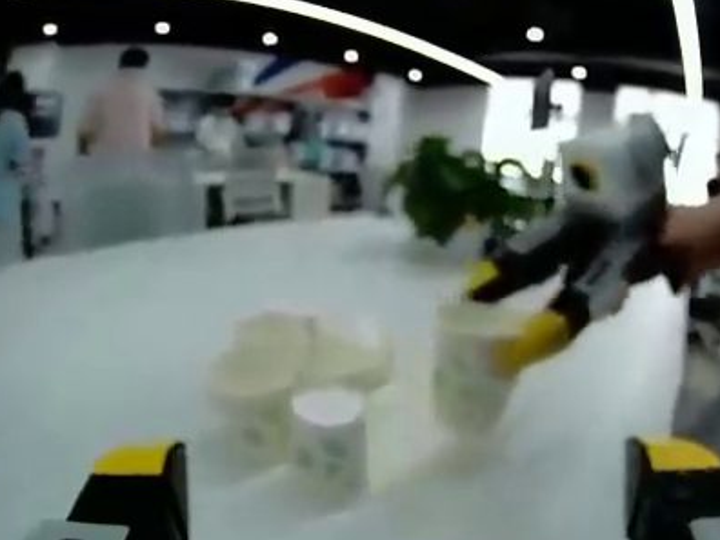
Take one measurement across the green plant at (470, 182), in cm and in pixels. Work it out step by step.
True size ≈ 26.3 cm
Opposite edges: (413, 223), (502, 160)
Size in pixels = √((502 − 413)² + (223 − 160)²) = 109 px
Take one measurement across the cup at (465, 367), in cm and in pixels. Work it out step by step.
True size ≈ 5.4 cm
Opposite edges: (435, 363), (514, 376)
Size in pixels = √((514 − 435)² + (376 − 363)²) = 80 px
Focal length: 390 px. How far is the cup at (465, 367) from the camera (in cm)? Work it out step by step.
Depth = focal length × true size / size in pixels = 390 × 5.4 / 80 = 26.3 cm
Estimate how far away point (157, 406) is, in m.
0.33
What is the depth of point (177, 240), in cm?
95.0
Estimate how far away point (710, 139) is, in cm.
357.1
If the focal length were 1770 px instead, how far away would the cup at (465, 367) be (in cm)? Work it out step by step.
Depth = focal length × true size / size in pixels = 1770 × 5.4 / 80 = 119.5 cm
